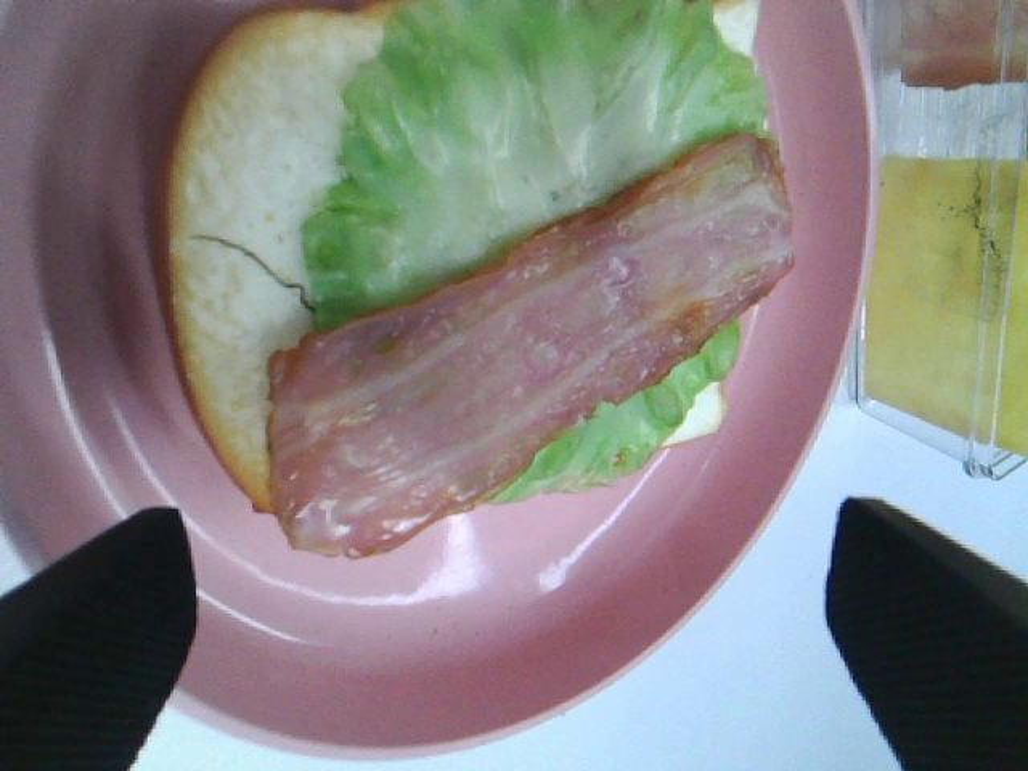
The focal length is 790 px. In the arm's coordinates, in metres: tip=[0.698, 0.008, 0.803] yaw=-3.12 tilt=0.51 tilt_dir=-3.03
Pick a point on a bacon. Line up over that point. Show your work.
Bacon: at (412, 410)
Going straight down, the gripper lands at: (412, 462)
Gap right in the image ≈ 0.001 m
Gap up in the image ≈ 0.010 m
Image right, in the arm's axes = (cos(yaw), sin(yaw)) = (cos(-3.12), sin(-3.12)) = (-1.000, -0.022)
Image up, in the arm's axes = (-sin(yaw), cos(yaw)) = (0.022, -1.000)
Move = gap right × image right + gap up × image up = 0.001 × (-1.000, -0.022) + 0.010 × (0.022, -1.000) = (-0.001, -0.010) m
Target = tip + move = (0.698, 0.008) + (-0.001, -0.010) = (0.697, -0.002) m
Distance to move = √((-0.001)² + (-0.010)²) = 0.010 m
Lined up to begin with (within 0.02 m)? 0.010 < 0.02, so yes
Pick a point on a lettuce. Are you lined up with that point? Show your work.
Lettuce: at (501, 116)
Going straight down, the gripper lands at: (412, 462)
Gap right in the image ≈ 0.023 m
Gap up in the image ≈ 0.063 m
Image right, in the arm's axes = (cos(yaw), sin(yaw)) = (cos(-3.12), sin(-3.12)) = (-1.000, -0.022)
Image up, in the arm's axes = (-sin(yaw), cos(yaw)) = (0.022, -1.000)
Move = gap right × image right + gap up × image up = 0.023 × (-1.000, -0.022) + 0.063 × (0.022, -1.000) = (-0.022, -0.064) m
Target = tip + move = (0.698, 0.008) + (-0.022, -0.064) = (0.676, -0.056) m
Distance to move = √((-0.022)² + (-0.064)²) = 0.068 m
Lined up (within 0.02 m)? 0.068 ≥ 0.02, so no
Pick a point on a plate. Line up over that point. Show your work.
Plate: at (452, 641)
Going straight down, the gripper lands at: (412, 462)
Gap right in the image ≈ 0.021 m
Gap up in the image ≈ -0.064 m
Image right, in the arm's axes = (cos(yaw), sin(yaw)) = (cos(-3.12), sin(-3.12)) = (-1.000, -0.022)
Image up, in the arm's axes = (-sin(yaw), cos(yaw)) = (0.022, -1.000)
Move = gap right × image right + gap up × image up = 0.021 × (-1.000, -0.022) + (-0.064) × (0.022, -1.000) = (-0.022, 0.064) m
Target = tip + move = (0.698, 0.008) + (-0.022, 0.064) = (0.676, 0.072) m
Distance to move = √((-0.022)² + 0.064²) = 0.068 m
Lined up to begin with (within 0.02 m)? 0.068 ≥ 0.02, so no
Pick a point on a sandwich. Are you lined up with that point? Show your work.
Sandwich: at (383, 159)
Going straight down, the gripper lands at: (412, 462)
Gap right in the image ≈ 0.000 m
Gap up in the image ≈ 0.055 m
Image right, in the arm's axes = (cos(yaw), sin(yaw)) = (cos(-3.12), sin(-3.12)) = (-1.000, -0.022)
Image up, in the arm's axes = (-sin(yaw), cos(yaw)) = (0.022, -1.000)
Move = gap right × image right + gap up × image up = 0.000 × (-1.000, -0.022) + 0.055 × (0.022, -1.000) = (0.001, -0.055) m
Target = tip + move = (0.698, 0.008) + (0.001, -0.055) = (0.699, -0.047) m
Distance to move = √(0.001² + (-0.055)²) = 0.055 m
Lined up (within 0.02 m)? 0.055 ≥ 0.02, so no
